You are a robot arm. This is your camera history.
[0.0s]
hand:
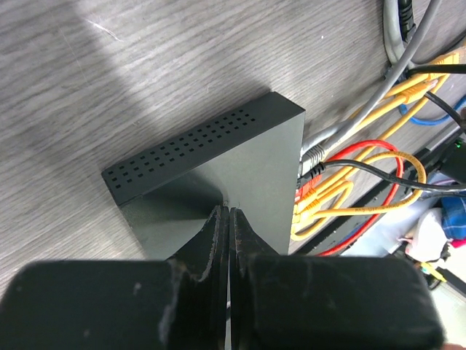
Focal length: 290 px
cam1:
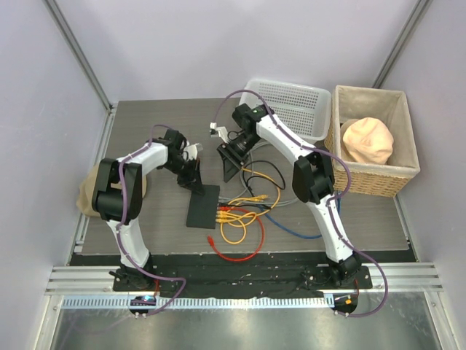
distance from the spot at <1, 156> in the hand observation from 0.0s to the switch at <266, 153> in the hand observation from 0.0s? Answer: roughly 10.8 centimetres
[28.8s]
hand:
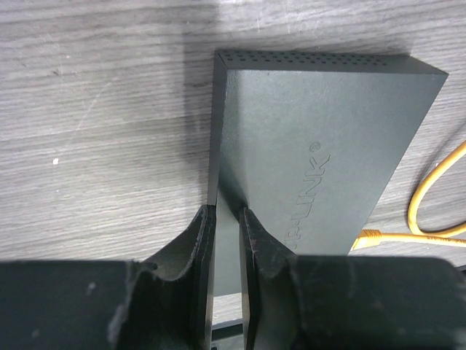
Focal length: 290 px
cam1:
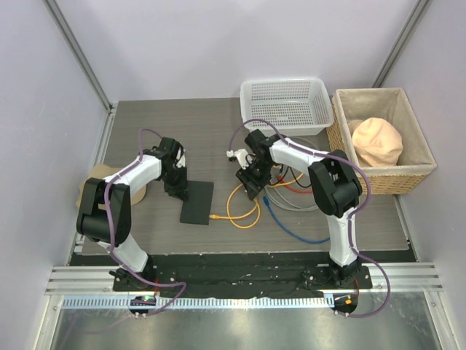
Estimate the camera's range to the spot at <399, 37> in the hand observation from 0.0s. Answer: I'd say 18.6 centimetres.
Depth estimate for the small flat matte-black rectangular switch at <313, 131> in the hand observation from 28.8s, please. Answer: 12.3 centimetres.
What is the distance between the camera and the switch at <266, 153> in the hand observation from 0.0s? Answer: Around 14.5 centimetres.
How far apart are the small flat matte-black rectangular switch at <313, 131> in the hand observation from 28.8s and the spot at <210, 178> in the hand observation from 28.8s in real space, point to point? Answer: That's roughly 5.8 centimetres.
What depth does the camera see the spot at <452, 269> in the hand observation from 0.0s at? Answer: The depth is 312.3 centimetres.
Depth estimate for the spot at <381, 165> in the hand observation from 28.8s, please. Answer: Around 14.5 centimetres.
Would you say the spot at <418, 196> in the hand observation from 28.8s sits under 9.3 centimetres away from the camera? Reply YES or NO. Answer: NO
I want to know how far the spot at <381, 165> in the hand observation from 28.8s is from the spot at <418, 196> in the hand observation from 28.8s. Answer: They're about 9.1 centimetres apart.
